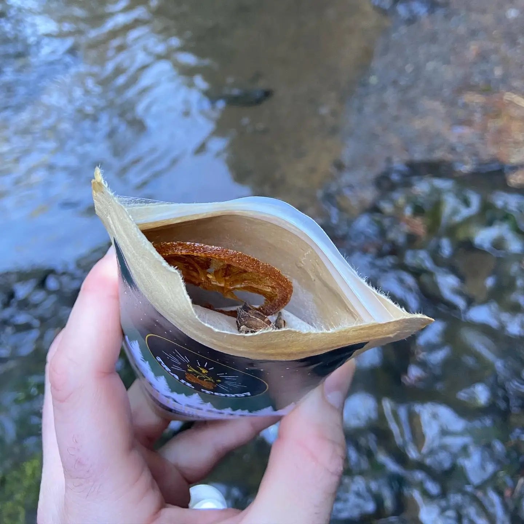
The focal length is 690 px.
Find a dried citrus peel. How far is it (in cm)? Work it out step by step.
Location: (228, 273)
Edges: (153, 245), (290, 296)
Size in the image = √((290 - 153)² + (296 - 245)²) = 146 px
Actual size ≈ 4.3 cm
Depth = focal length · actual size / size in the image = 690 · 4.3 / 146 = 20.3 cm
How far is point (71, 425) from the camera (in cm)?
22.0
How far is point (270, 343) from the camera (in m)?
0.168
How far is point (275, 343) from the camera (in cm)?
16.8
